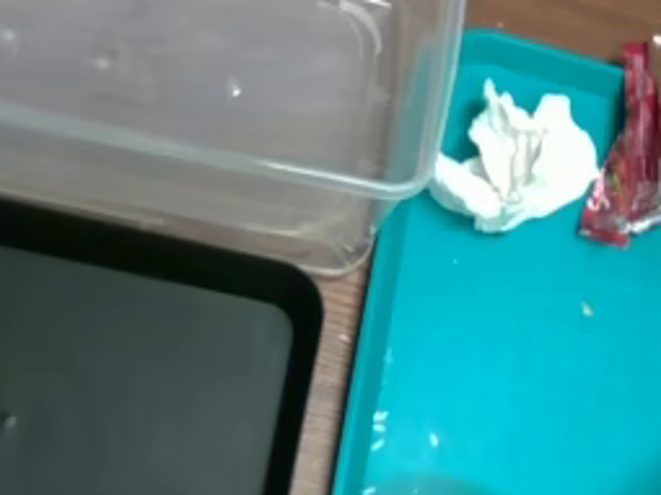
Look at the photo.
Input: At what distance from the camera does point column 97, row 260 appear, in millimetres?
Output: 433 millimetres
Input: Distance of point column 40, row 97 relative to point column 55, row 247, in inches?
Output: 3.4 inches
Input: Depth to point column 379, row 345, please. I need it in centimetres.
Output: 43.9 centimetres
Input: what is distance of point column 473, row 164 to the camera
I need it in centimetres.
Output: 46.3 centimetres
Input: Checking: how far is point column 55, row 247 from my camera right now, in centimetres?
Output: 43.0 centimetres
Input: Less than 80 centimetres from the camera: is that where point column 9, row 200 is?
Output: yes
